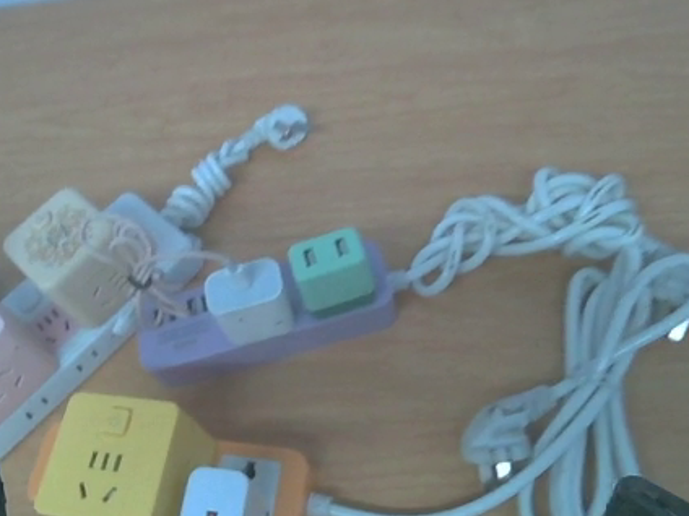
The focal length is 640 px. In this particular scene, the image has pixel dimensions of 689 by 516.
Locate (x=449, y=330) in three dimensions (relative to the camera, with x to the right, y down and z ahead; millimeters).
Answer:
(63, 44, 394)

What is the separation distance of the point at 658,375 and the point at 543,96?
0.725 ft

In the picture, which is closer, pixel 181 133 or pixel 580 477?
pixel 580 477

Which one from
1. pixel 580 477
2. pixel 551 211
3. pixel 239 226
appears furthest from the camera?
pixel 239 226

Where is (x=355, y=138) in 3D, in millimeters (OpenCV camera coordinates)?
(7, -89, 486)

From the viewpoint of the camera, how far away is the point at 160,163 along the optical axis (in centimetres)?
50.1

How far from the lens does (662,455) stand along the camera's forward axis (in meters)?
0.34

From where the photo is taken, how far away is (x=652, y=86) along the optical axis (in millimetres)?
475

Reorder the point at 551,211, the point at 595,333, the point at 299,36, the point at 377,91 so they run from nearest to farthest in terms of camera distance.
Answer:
the point at 595,333 < the point at 551,211 < the point at 377,91 < the point at 299,36

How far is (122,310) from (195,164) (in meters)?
0.15

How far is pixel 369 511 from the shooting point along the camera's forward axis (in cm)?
34.3

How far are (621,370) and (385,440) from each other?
13.0 cm

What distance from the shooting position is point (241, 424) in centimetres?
37.8

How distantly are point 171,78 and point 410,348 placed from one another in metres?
0.33

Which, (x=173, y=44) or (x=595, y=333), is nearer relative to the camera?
(x=595, y=333)

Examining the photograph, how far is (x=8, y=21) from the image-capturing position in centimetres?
63.7

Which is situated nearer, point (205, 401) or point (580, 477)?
point (580, 477)

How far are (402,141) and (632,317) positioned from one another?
208 mm

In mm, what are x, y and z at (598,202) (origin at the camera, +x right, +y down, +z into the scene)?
(145, -32, 377)

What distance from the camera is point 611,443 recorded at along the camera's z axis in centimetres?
32.8

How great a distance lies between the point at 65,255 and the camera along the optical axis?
0.35m

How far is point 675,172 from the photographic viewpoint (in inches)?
17.07

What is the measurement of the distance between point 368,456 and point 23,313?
245 mm
